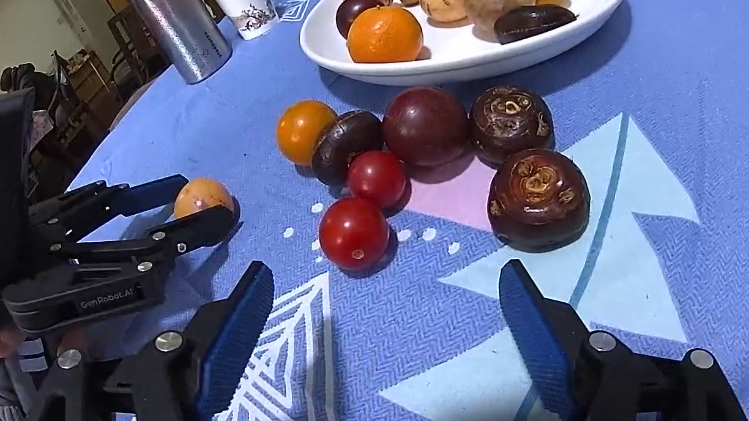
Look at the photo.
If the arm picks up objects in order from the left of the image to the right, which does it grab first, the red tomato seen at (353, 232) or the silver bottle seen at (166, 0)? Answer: the silver bottle
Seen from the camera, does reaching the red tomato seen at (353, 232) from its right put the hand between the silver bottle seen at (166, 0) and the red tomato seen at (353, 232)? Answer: no
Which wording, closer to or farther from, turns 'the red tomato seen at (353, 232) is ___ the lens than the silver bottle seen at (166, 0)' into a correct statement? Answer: closer to
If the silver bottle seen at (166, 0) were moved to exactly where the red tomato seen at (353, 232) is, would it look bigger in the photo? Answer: yes
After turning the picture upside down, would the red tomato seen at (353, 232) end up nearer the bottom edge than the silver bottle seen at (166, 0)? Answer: no
